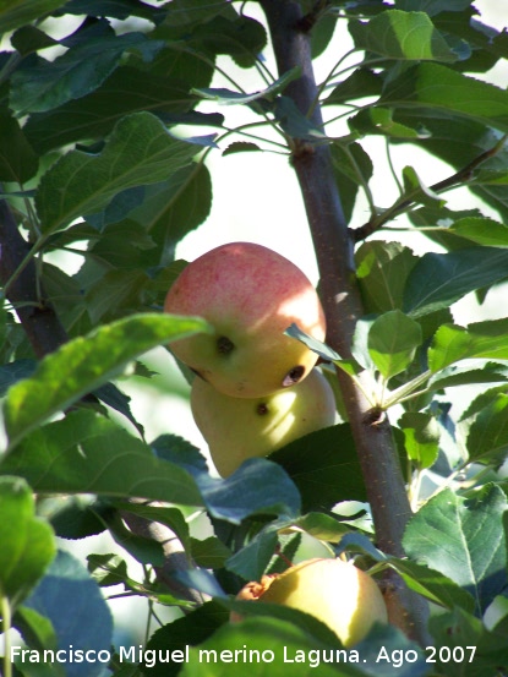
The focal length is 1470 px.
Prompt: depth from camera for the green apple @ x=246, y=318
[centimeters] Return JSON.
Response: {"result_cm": 59.7}

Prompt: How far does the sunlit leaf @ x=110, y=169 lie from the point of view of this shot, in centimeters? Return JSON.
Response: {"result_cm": 57.2}

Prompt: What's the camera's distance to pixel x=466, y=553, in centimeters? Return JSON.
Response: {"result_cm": 53.4}

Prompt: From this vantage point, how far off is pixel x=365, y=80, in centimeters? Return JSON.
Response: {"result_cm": 67.5}

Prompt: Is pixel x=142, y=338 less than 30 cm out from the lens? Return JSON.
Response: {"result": false}

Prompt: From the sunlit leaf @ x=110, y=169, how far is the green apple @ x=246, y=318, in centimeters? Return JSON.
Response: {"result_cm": 8.2}

